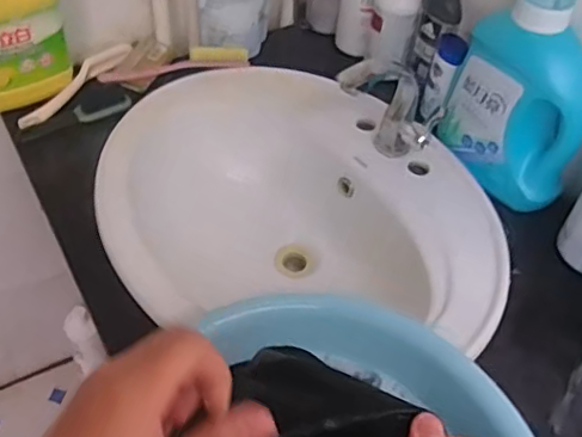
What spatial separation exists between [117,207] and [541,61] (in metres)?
0.513

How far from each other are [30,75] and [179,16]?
0.248 metres

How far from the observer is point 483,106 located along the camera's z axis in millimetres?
821

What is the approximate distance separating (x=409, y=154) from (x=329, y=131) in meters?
0.118

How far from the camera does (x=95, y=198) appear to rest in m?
0.800

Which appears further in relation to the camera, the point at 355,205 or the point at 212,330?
the point at 355,205

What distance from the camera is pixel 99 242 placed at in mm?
772

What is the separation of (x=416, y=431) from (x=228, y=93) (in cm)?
70.4

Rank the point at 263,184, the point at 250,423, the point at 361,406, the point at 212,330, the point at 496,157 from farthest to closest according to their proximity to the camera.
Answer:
1. the point at 263,184
2. the point at 496,157
3. the point at 212,330
4. the point at 361,406
5. the point at 250,423

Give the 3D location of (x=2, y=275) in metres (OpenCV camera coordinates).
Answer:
(-0.529, 0.105, 1.184)

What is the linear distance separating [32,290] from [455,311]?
0.811 metres

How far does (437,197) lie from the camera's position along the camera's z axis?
82.6 centimetres

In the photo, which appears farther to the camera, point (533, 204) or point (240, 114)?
point (240, 114)

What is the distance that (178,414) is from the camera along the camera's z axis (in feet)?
1.061

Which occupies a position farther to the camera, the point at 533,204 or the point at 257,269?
the point at 257,269

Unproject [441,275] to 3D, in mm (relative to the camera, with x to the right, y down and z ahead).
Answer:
(166, 62, 761)

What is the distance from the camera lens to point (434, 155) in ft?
2.891

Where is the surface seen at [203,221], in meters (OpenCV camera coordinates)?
(-0.118, 0.004, 0.892)

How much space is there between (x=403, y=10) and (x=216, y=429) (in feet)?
2.516

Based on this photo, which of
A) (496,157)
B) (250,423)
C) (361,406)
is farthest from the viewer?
(496,157)

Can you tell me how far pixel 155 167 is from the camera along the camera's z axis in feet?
2.852

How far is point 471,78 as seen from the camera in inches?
32.49

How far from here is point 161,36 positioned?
99.6 centimetres
